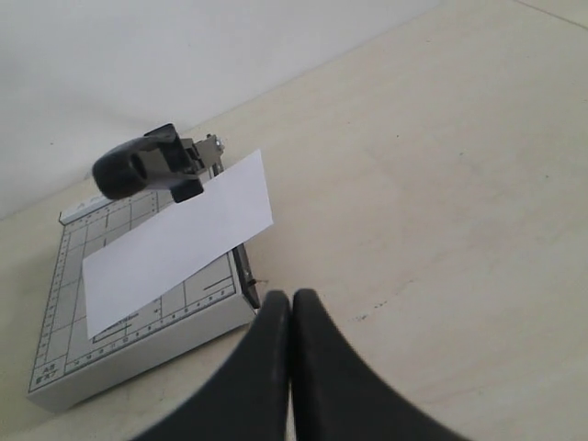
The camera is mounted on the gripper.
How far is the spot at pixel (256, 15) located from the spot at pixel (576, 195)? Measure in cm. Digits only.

40.7

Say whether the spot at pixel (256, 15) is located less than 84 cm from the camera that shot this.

yes

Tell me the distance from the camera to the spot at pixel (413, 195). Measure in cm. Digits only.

37.8

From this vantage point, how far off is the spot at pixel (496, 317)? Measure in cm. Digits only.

28.0

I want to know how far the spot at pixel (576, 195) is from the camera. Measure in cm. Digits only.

32.1

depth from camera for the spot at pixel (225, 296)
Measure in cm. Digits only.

32.6

